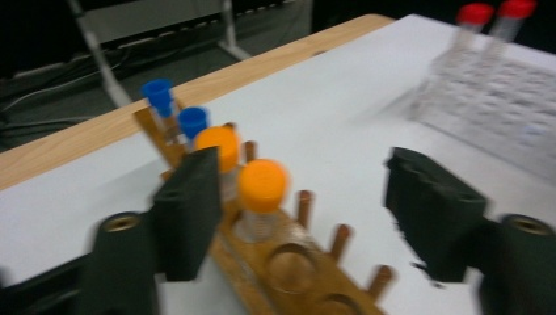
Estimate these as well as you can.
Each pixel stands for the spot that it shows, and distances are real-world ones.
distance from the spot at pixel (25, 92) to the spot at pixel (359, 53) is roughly 180.4 cm
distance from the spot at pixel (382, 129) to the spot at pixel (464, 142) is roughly 9.0 cm
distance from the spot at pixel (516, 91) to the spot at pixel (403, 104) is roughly 12.0 cm
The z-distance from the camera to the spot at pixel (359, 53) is 47.1 cm.
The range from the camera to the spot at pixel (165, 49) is 185.2 cm.
